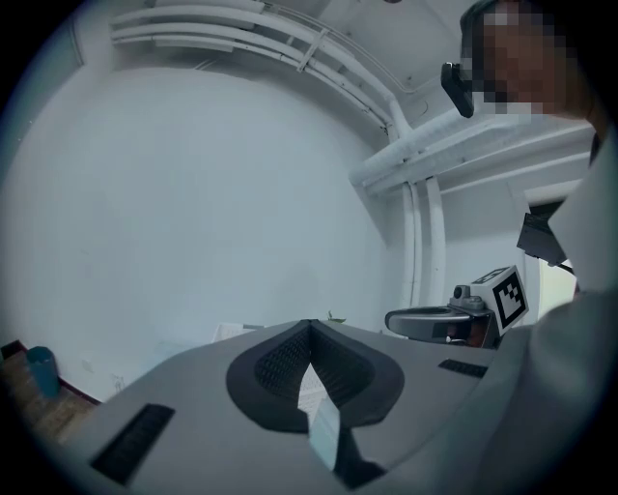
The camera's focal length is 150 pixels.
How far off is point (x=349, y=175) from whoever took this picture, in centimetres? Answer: 113.0 centimetres
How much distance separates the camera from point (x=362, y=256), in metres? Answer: 1.101 metres
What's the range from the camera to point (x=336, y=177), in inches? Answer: 41.8 inches
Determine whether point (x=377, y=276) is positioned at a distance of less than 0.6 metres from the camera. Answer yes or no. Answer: no
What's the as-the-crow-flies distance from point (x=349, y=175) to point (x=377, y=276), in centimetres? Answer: 88.3 centimetres
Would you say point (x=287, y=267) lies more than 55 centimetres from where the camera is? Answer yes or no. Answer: yes
